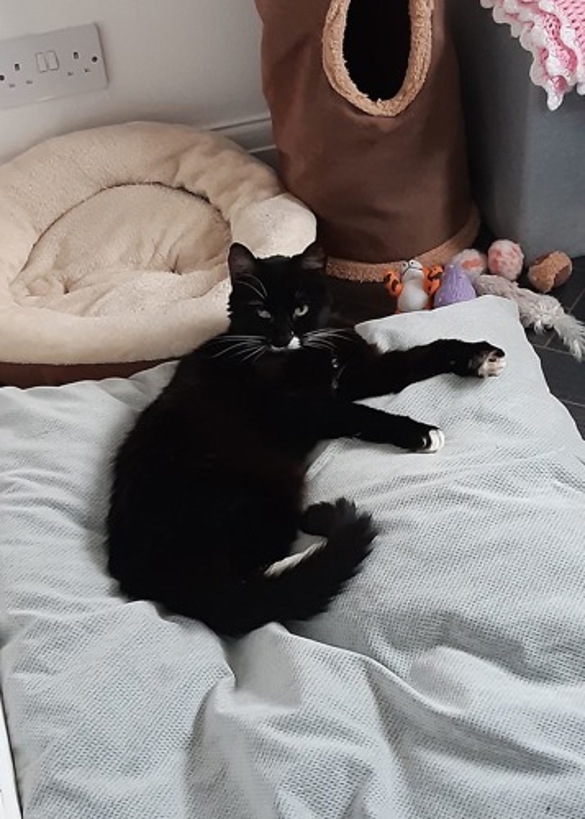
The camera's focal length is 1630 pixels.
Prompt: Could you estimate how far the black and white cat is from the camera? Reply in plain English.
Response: 1.71 metres from the camera.

